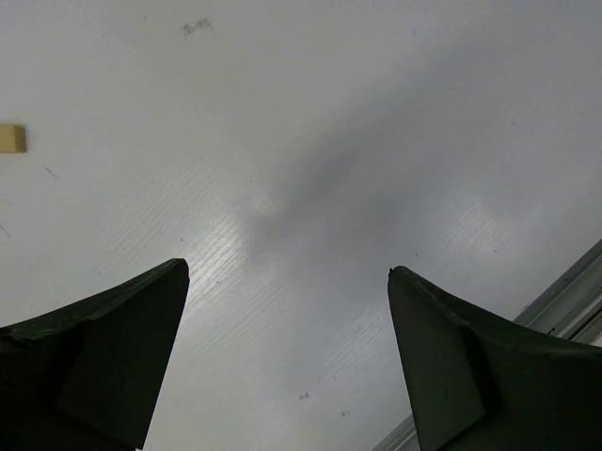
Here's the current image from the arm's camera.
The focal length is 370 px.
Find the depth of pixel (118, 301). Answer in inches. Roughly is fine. 4
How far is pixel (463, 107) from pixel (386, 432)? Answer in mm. 305
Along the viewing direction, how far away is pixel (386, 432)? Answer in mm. 343
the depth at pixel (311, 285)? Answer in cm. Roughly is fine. 33
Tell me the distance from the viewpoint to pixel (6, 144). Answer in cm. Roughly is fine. 30
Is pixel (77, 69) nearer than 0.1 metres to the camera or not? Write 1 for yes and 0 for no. 0
